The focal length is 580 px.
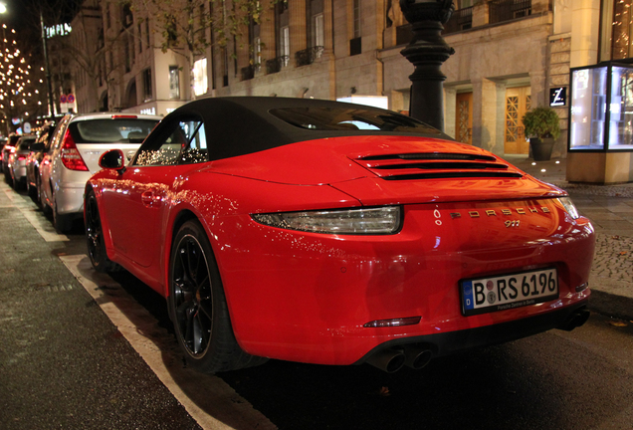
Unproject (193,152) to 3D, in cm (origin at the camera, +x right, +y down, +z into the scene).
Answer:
(-74, -38, 347)

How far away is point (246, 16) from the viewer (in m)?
30.6

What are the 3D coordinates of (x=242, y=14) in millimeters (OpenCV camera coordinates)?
(-4359, -11790, 33875)

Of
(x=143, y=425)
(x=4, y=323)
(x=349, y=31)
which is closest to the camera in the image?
(x=143, y=425)

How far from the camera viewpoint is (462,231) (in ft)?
7.72

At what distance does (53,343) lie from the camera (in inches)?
137

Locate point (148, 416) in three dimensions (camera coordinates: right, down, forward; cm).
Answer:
(-73, 88, 252)

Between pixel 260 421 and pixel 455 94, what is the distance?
73.9 feet

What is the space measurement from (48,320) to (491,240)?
3050 mm

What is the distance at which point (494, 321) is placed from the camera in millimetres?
2420

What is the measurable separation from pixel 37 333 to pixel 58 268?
2122mm

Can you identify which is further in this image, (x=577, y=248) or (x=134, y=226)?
(x=134, y=226)

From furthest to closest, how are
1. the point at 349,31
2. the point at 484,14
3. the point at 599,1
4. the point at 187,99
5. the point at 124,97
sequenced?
the point at 124,97
the point at 187,99
the point at 349,31
the point at 484,14
the point at 599,1

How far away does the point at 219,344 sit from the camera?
2719 mm

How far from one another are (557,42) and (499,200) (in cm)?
1752

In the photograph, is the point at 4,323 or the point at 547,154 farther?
the point at 547,154

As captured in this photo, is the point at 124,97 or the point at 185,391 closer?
the point at 185,391

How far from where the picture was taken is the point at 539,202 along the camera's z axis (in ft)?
8.87

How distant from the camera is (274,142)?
2.89 meters

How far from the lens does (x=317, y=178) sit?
2.44 m

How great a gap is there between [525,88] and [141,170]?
790 inches

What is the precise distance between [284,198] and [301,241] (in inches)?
8.5

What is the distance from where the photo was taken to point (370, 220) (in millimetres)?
2285
